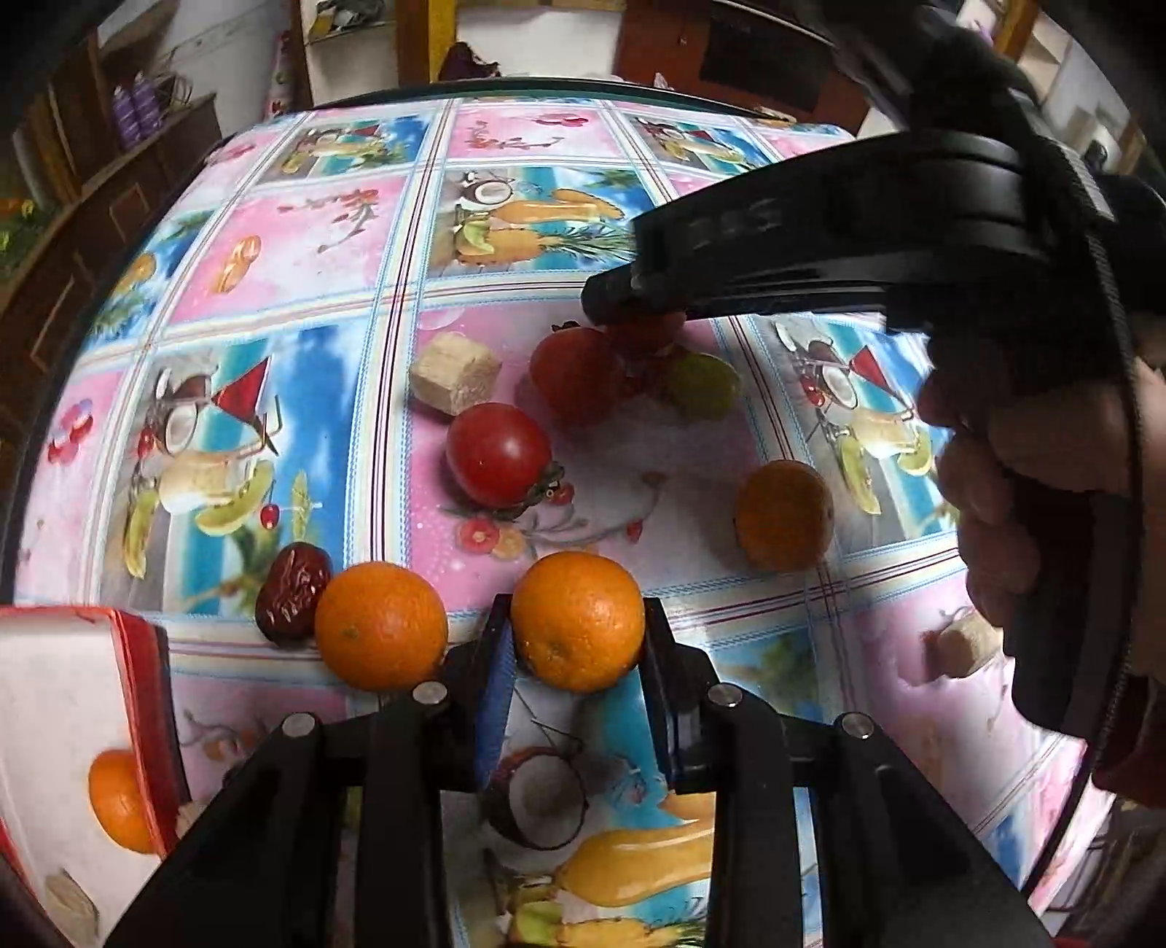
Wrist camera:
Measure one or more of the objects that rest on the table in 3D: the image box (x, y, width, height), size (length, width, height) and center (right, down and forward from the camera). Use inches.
1. red tomato: [445, 403, 107, 107], [1.1, 0.9, 1.0], [-1.0, -0.1, 5.0] in

